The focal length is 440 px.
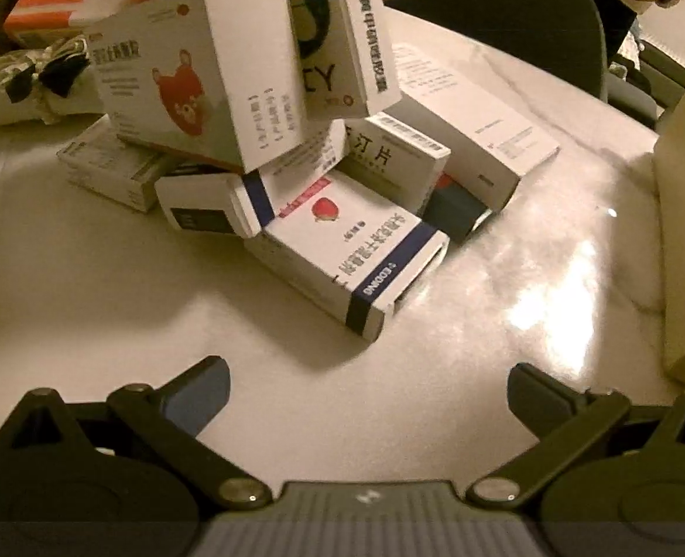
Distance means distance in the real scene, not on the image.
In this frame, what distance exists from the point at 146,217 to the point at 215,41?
0.13 meters

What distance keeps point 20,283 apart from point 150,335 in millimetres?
91

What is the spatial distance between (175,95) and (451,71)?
0.615ft

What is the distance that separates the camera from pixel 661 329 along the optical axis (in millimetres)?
226

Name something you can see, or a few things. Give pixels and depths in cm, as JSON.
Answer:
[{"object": "tabletop", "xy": [132, 321], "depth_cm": 19.3}]

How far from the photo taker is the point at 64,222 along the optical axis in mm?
222

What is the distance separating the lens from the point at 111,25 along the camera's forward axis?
0.16m

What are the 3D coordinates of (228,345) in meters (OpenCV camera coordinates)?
(-0.052, 0.030, 0.194)

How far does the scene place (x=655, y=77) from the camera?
210.7 cm

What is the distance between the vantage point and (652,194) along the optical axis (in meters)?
0.32

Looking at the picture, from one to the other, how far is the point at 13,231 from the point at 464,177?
0.28 m

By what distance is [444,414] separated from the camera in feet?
0.61

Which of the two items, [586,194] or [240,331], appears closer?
[240,331]

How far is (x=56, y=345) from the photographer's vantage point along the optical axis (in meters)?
0.18

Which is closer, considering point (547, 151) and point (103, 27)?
point (103, 27)

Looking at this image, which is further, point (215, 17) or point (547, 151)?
point (547, 151)

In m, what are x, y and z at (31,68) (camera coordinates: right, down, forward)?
(-0.226, -0.146, 0.227)

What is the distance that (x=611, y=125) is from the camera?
0.38 metres
